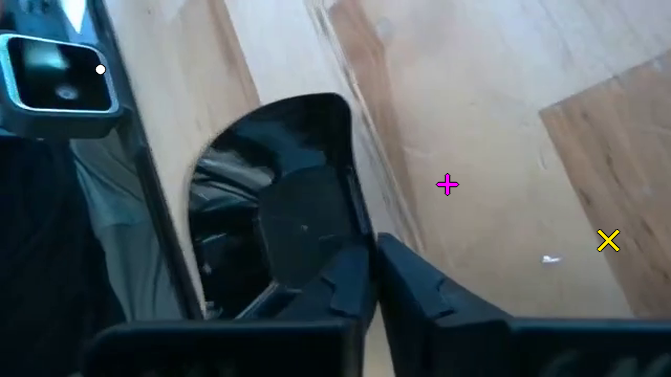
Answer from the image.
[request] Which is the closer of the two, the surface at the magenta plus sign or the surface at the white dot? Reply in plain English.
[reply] Checking the surface at the magenta plus sign against the surface at the white dot, the one with less depth is the surface at the magenta plus sign.
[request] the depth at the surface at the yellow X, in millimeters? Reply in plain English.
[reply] The distance from the camera to the surface at the yellow X is 82 millimetres.
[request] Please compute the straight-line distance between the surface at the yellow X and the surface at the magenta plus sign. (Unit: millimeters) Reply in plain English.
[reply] Measured point to point, the surface at the yellow X and the surface at the magenta plus sign are 42 millimetres apart.
